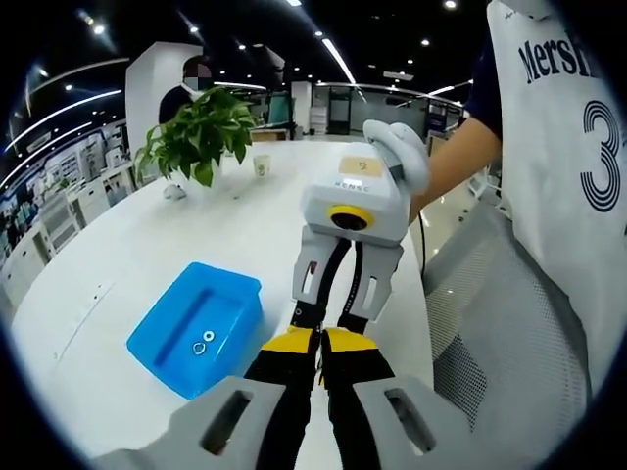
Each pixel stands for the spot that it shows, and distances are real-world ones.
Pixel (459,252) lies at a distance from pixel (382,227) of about 23 centimeters.
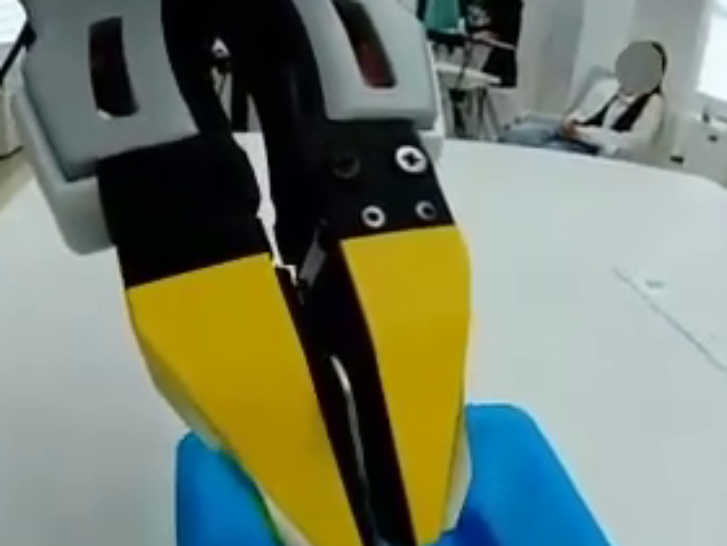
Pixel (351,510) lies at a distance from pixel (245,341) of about 3 centimeters.
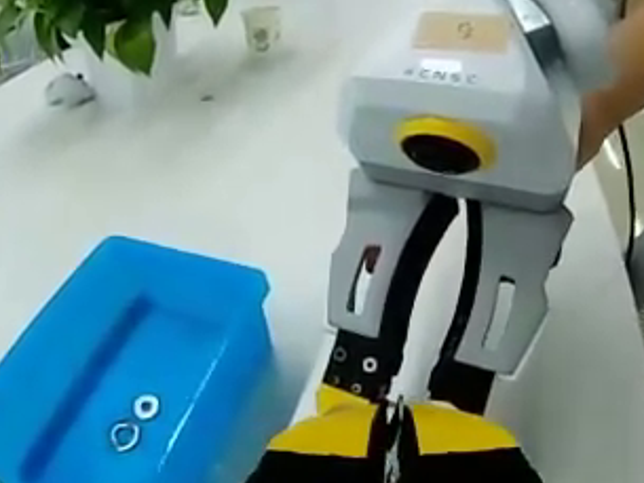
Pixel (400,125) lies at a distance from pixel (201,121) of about 46 centimeters.
